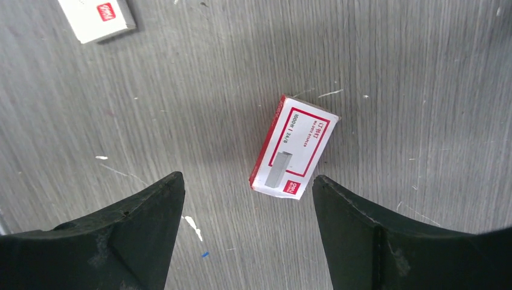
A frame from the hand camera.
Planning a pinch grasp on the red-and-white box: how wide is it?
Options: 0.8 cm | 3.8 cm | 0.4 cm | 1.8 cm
3.8 cm
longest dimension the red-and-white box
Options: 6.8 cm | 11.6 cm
6.8 cm
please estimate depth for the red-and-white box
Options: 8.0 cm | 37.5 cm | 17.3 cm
17.3 cm
